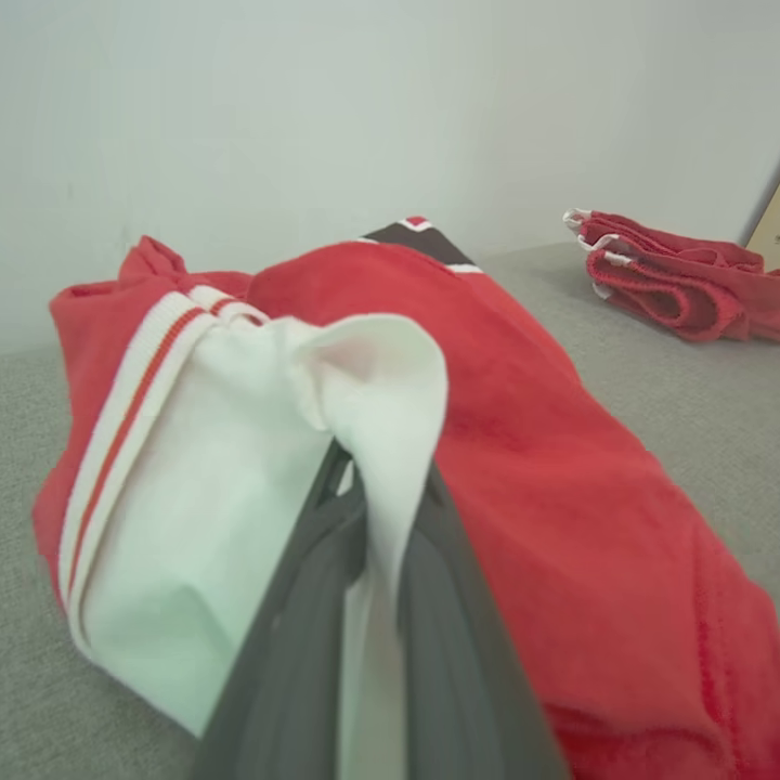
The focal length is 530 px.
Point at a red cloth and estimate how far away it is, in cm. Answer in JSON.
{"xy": [698, 285], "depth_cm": 36.3}
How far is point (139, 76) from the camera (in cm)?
38.7
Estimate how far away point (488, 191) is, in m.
0.649
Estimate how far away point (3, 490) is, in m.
0.198
